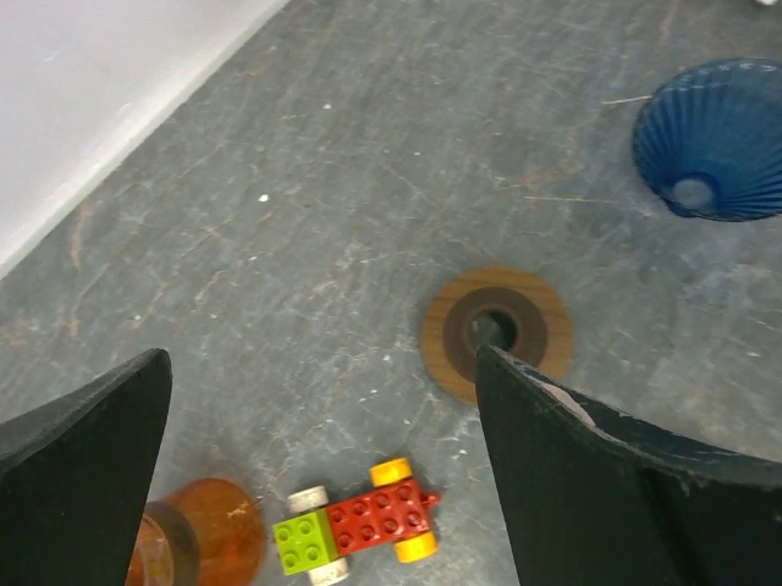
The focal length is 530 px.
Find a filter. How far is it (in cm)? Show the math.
Location: (734, 139)
Edge pixels: (734, 59), (734, 220)
Apparent span = 220 - 59 = 161 px
Real span ≈ 9.0 cm
Depth = focal length × real span / apparent span = 530 × 9.0 / 161 = 29.6 cm
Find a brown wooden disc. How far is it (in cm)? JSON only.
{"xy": [504, 292], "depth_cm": 36.3}
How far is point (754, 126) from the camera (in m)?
0.304
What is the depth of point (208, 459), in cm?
42.3
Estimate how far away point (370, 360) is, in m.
0.398
